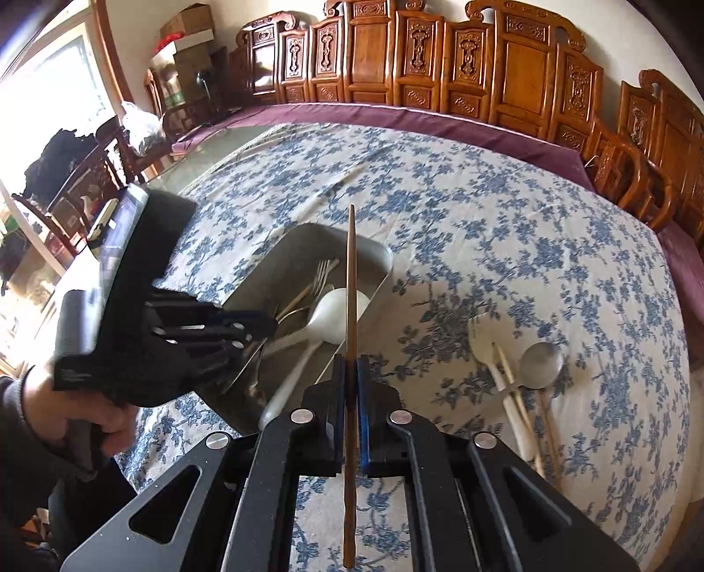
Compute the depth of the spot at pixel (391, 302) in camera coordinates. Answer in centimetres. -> Roughly 28.2 centimetres.
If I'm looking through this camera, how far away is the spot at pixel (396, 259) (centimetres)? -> Roughly 31.7 centimetres.
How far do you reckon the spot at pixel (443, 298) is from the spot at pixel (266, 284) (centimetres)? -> Roughly 19.0 centimetres.
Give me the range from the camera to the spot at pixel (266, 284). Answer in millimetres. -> Roughly 278 millimetres.
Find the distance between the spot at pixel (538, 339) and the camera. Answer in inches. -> Roughly 9.3 inches.
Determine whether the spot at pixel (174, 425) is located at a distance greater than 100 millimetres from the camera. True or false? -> True.
